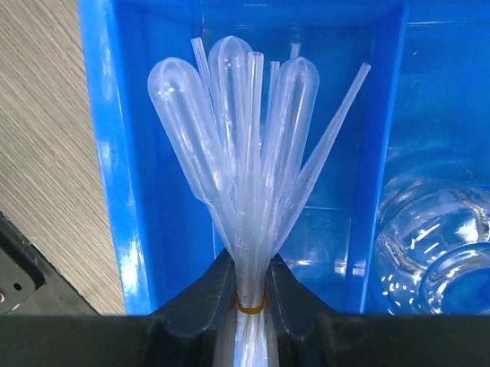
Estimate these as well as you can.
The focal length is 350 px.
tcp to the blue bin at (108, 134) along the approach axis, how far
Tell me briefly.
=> 0.5 cm ahead.
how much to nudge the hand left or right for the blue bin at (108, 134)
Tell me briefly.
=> Close to 4.3 cm left.
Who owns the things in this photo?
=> Can't tell from the photo.
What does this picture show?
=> A dark gripper is holding a banded bundle of clear plastic pipettes over a blue bin, with clear round containers in a blue compartment to the right.
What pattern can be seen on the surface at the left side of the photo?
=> It has a streaky, wood-grain pattern.
